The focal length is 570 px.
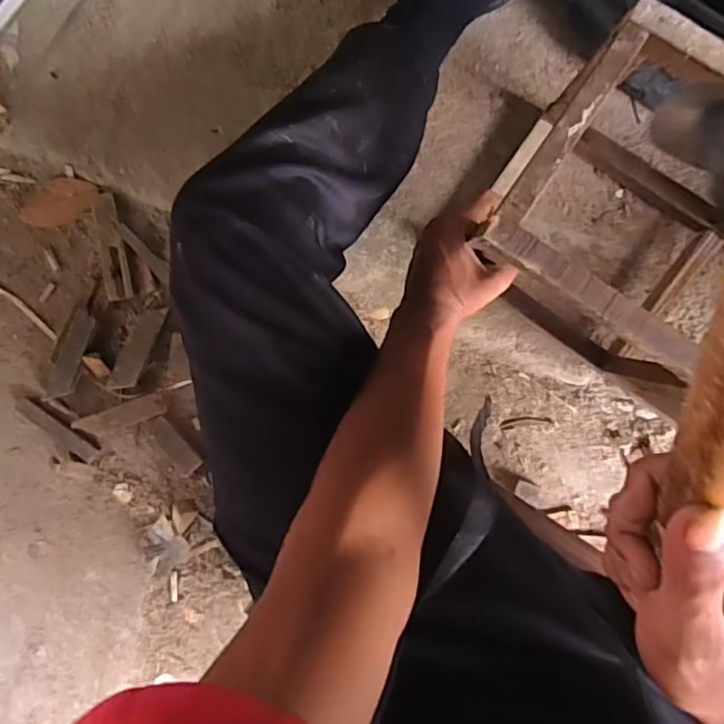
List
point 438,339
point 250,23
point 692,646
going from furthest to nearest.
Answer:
1. point 250,23
2. point 438,339
3. point 692,646

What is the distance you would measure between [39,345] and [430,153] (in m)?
0.544

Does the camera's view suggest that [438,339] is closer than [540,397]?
Yes

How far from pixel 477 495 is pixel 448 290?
169mm

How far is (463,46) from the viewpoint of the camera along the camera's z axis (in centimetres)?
64.6

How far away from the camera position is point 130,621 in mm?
731

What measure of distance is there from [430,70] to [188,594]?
26.45 inches

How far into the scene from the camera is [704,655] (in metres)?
0.250

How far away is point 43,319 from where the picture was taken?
2.259ft

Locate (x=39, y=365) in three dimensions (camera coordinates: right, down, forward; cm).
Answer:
(-41.5, 0.1, 69.7)

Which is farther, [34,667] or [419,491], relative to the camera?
[34,667]

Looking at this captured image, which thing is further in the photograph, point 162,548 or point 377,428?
point 162,548

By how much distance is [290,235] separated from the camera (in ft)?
1.354

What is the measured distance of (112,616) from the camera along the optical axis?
731mm

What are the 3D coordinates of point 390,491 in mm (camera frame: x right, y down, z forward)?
(14, 70, 342)

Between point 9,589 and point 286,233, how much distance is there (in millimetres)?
644

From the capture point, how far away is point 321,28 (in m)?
0.642

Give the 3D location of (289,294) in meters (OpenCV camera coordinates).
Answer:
(-0.054, -0.051, 0.405)

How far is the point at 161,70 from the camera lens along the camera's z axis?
636 millimetres

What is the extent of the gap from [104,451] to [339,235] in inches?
16.69

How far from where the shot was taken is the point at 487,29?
0.644 meters

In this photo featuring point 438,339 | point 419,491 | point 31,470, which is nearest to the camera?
point 419,491

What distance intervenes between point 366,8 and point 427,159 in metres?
0.202
